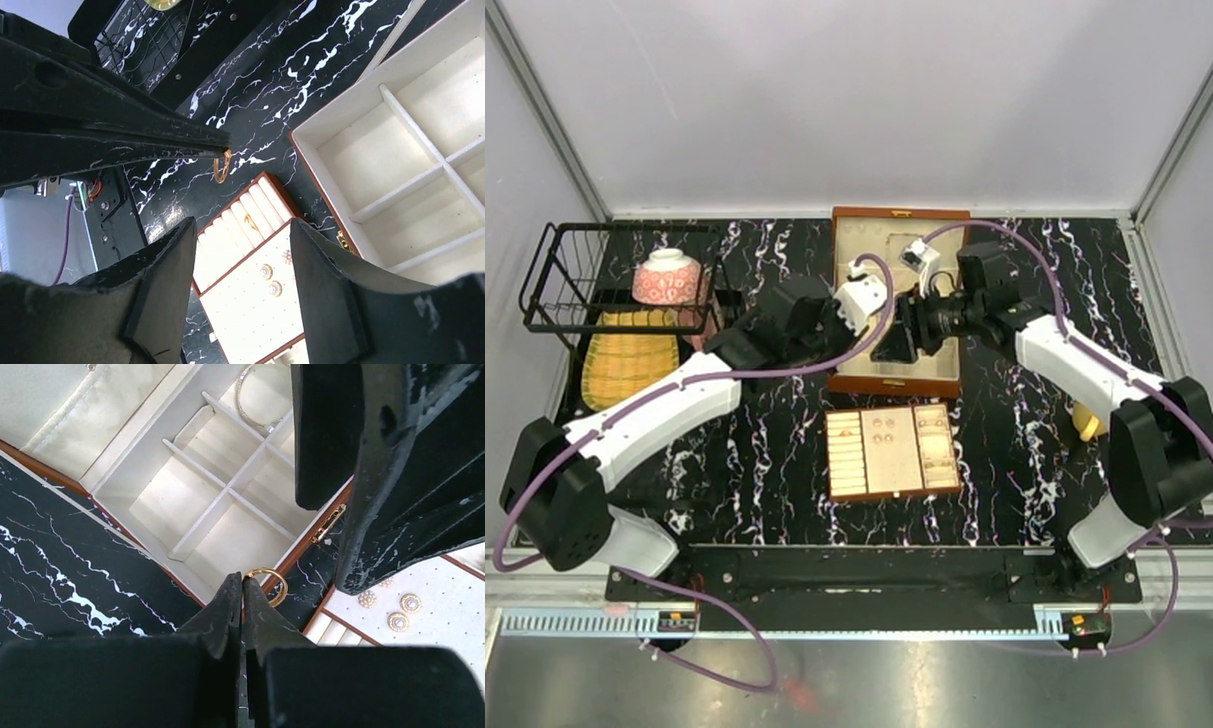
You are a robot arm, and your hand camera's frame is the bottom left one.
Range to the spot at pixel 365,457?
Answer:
8.4 cm.
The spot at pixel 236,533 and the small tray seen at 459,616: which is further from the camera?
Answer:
The spot at pixel 236,533.
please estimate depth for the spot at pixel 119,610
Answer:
34.9 cm.
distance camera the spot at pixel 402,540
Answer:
11.0 cm.
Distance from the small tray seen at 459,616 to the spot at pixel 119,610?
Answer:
31.0 cm.
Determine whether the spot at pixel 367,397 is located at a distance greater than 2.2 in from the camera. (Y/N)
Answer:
Y.
